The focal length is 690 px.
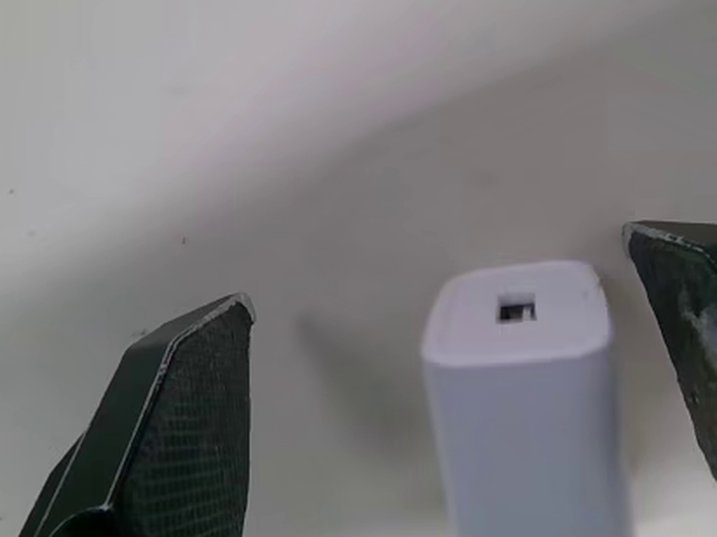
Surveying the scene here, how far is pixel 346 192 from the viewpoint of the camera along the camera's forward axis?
0.109 metres

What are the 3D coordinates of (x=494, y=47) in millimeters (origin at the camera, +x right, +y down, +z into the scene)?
(19, -32, 97)

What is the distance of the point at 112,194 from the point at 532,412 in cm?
7.8

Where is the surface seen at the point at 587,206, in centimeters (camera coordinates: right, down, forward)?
(3.5, -0.9, 10.3)

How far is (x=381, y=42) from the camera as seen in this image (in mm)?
100

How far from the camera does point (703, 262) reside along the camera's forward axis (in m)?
0.077

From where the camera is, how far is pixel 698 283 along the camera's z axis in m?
0.079

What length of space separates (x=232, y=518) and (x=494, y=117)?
66mm

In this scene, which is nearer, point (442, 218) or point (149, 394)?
point (149, 394)

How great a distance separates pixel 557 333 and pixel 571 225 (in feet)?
0.090

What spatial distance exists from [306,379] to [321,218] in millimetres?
28

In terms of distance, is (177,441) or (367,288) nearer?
(177,441)

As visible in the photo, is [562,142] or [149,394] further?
[562,142]

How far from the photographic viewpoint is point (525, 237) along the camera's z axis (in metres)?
0.106

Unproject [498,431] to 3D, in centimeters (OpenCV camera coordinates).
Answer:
(1.7, 2.0, 8.4)

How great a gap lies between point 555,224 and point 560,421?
35 mm

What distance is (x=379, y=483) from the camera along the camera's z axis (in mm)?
117

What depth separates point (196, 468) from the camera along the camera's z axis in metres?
0.079

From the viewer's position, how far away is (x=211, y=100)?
109mm

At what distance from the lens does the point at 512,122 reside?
101 mm

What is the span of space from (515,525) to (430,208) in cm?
4.7
